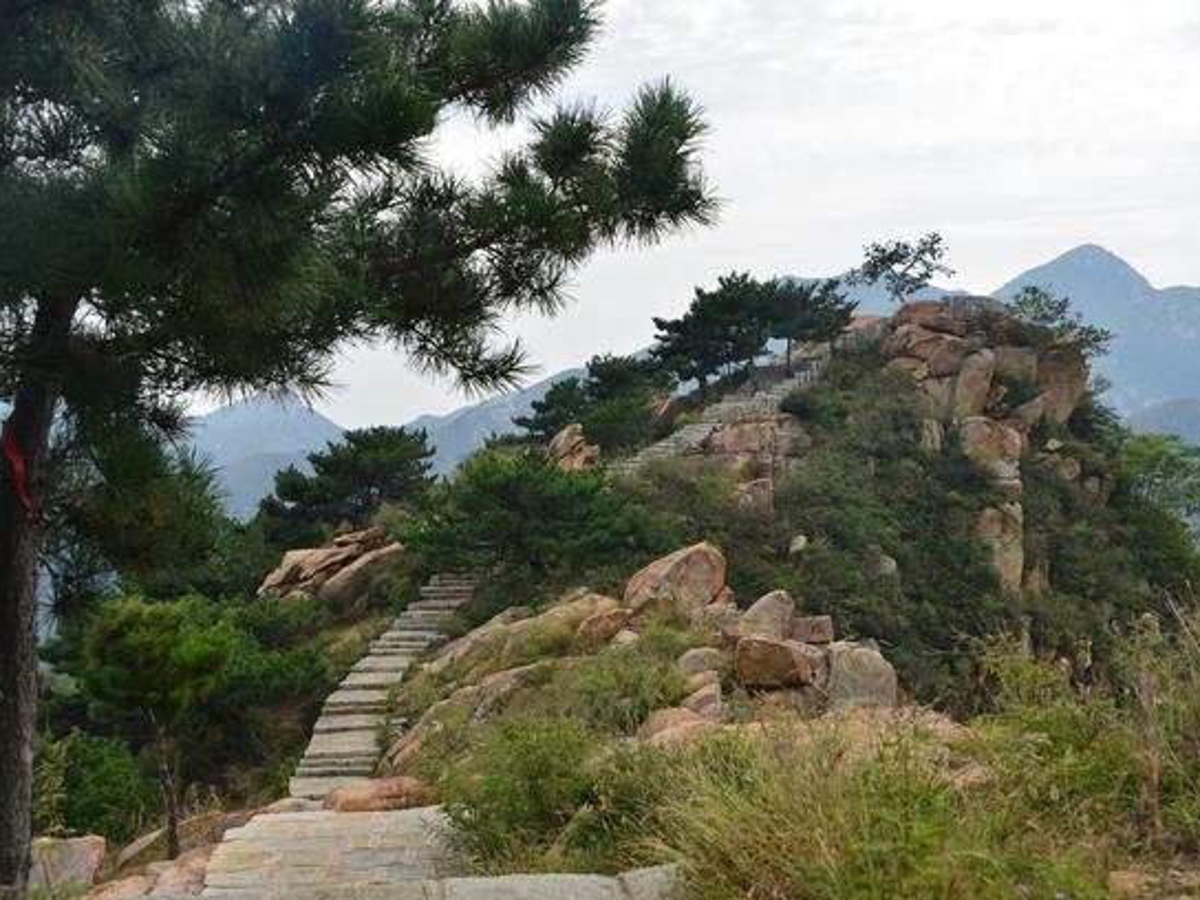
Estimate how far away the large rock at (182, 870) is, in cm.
580.9
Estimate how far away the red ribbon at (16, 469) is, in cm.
405.5
